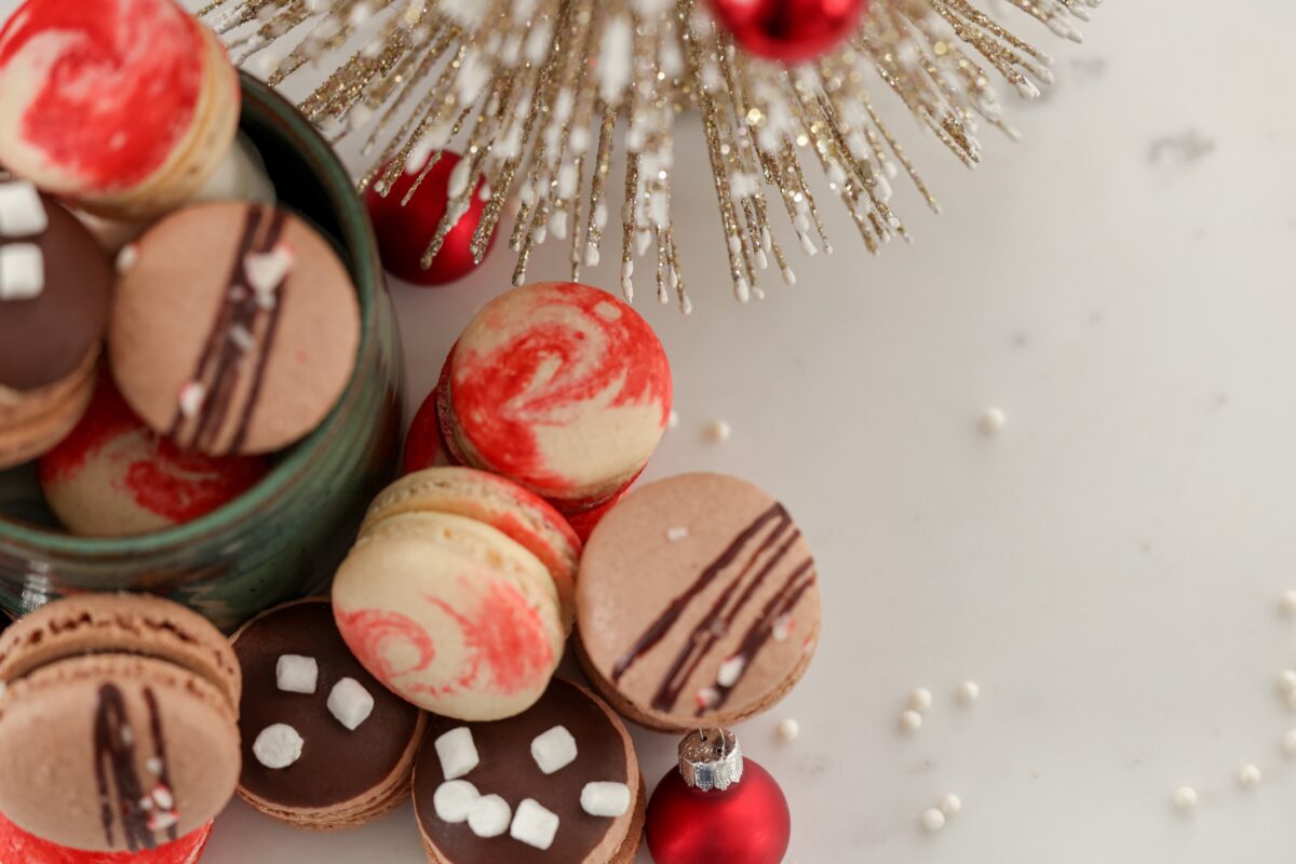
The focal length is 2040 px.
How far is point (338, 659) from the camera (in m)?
0.382
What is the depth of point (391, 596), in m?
0.354
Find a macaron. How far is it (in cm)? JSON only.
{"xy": [696, 604], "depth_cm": 35.8}
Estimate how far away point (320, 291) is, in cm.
32.3
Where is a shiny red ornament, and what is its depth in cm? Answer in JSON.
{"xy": [423, 225], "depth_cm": 41.4}
